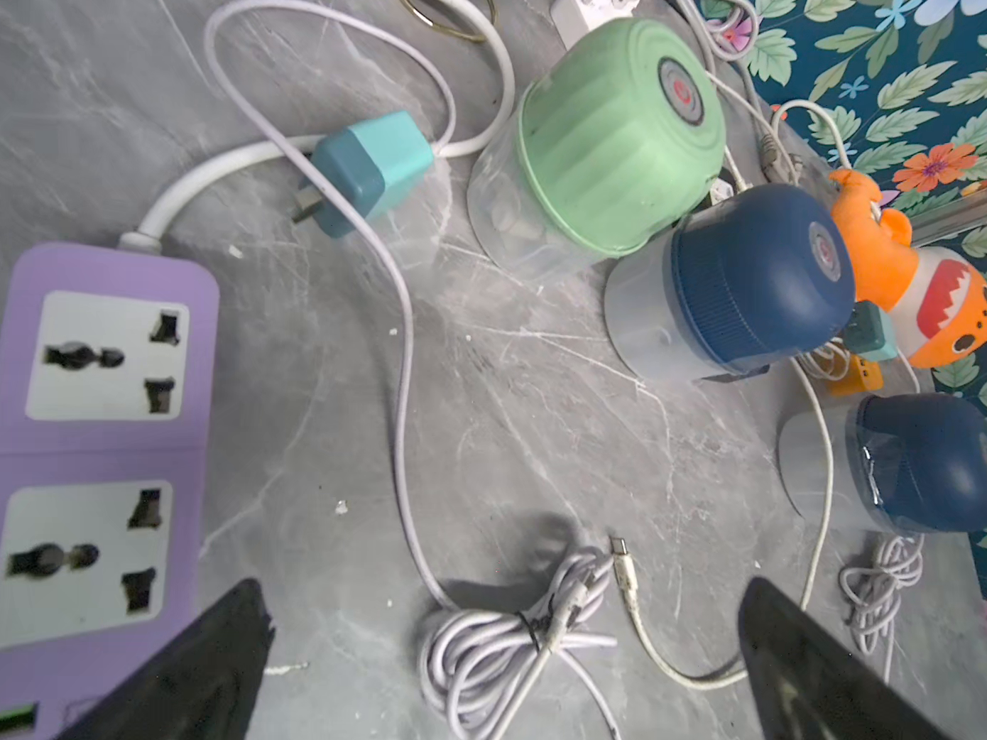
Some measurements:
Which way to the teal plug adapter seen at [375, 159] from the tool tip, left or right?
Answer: left
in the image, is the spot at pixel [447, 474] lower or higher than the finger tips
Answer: higher
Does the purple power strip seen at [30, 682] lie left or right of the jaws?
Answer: left
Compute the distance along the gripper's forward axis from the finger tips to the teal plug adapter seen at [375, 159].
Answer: 134 mm
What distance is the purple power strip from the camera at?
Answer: 110 mm
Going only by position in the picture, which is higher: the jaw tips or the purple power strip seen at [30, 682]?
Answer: the jaw tips
